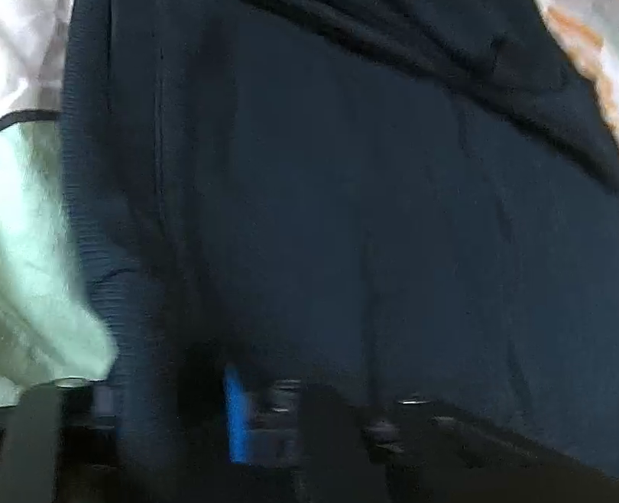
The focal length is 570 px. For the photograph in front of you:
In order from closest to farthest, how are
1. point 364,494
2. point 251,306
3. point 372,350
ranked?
1. point 364,494
2. point 251,306
3. point 372,350

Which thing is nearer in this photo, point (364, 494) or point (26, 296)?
point (364, 494)

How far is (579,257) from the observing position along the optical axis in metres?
0.32

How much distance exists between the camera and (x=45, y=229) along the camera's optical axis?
140 mm

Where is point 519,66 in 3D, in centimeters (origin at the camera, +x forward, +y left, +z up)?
(32.8, -13.6, 11.2)

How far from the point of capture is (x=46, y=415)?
0.272 ft

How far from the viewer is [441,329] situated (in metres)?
0.22

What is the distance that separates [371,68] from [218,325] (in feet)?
0.60

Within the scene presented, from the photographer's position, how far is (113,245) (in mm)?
134

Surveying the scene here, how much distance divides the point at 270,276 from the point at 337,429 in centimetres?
9.5

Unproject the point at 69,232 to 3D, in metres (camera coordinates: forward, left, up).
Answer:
(0.137, 0.061, 0.005)

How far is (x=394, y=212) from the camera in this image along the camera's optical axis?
0.767 ft

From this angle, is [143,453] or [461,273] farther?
[461,273]

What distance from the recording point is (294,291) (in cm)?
18.2

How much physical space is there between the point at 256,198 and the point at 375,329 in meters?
0.06

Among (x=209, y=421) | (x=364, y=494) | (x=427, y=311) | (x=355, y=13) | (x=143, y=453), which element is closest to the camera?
(x=364, y=494)

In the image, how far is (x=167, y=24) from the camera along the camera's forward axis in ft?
0.65

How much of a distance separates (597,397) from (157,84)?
0.26 metres

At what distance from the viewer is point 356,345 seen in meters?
0.19

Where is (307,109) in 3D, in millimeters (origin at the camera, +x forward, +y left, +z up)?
(236, 0, 60)

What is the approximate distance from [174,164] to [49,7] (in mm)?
80

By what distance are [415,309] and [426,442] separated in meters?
0.13

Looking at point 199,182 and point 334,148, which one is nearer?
point 199,182
